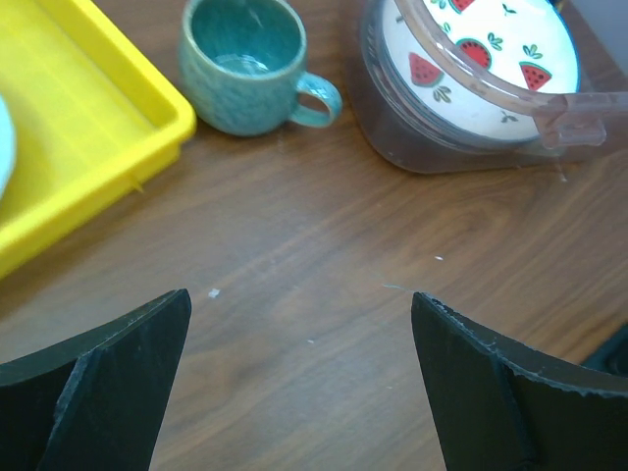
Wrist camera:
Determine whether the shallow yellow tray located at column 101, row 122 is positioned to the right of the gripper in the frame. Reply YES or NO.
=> NO
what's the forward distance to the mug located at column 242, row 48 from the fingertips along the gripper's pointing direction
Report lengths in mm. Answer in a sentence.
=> Along the tool axis, the mug located at column 242, row 48 sits beyond the tool tip by 292 mm.
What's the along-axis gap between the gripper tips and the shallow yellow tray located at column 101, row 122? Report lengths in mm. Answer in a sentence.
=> The forward distance from the fingertips along the gripper's axis to the shallow yellow tray located at column 101, row 122 is 209 mm.
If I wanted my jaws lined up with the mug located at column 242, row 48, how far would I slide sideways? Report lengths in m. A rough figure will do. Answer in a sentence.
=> The side offset from the fingertips to the mug located at column 242, row 48 works out to 0.06 m to the left.
